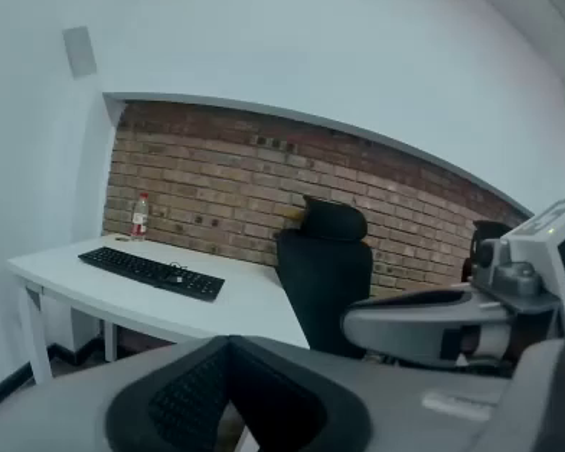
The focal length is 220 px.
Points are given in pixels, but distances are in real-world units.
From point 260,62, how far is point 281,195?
1.894 feet

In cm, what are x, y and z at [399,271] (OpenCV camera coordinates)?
(62.7, 23.1, 113.6)

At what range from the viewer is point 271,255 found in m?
1.004

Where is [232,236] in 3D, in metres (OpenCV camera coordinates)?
(-0.222, 0.049, 0.967)

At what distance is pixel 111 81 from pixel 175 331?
3.501 ft

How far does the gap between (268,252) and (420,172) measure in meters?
0.909

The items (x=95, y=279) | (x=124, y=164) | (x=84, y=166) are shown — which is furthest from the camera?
(x=124, y=164)

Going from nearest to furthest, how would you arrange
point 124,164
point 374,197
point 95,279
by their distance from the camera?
point 95,279
point 124,164
point 374,197

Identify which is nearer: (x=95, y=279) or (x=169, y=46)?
(x=95, y=279)

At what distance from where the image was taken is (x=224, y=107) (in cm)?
92.0

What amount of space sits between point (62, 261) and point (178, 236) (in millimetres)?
530

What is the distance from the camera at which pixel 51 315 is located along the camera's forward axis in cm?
65.6

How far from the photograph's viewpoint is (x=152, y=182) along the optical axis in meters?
0.883

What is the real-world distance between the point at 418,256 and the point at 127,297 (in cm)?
132.5

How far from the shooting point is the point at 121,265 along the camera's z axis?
48.8cm

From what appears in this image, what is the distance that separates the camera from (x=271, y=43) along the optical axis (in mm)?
790

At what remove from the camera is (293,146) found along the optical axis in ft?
3.257

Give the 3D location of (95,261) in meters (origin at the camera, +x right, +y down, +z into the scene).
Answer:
(-0.517, 0.100, 0.462)

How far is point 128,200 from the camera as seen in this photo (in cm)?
86.6

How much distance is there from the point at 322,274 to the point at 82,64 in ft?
4.448

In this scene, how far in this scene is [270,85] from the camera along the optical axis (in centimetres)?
80.7

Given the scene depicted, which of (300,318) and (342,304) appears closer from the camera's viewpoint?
(300,318)
